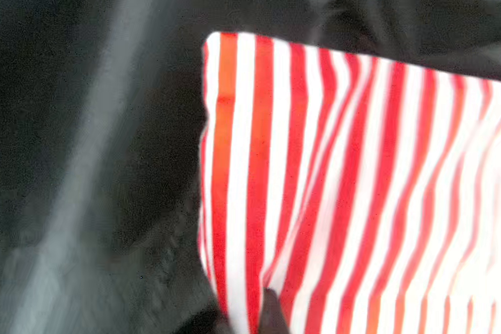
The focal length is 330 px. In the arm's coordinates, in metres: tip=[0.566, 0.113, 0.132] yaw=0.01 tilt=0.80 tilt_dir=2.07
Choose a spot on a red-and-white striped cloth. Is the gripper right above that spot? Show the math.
Red-and-white striped cloth: pixel (449, 278)
Where the gripper would land: (276, 293)
Gap right in the picture ≈ 0.054 m
Gap up in the picture ≈ 0.002 m
Picture right, in the arm's axes = (cos(yaw), sin(yaw)) = (cos(0.01), sin(0.01)) = (1.000, 0.010)
Picture up, in the arm's axes = (-sin(yaw), cos(yaw)) = (-0.010, 1.000)
Move = gap right * picture right + gap up * picture up = 0.054 * (1.000, 0.010) + 0.002 * (-0.010, 1.000) = (0.054, 0.003) m
Goal = tip + move = (0.566, 0.113) + (0.054, 0.003) = (0.620, 0.116) m
Length of the move = sqrt(0.054^2 + 0.003^2) = 0.054 m
Lined up (within 0.02 m)? 0.054 >= 0.02, so no
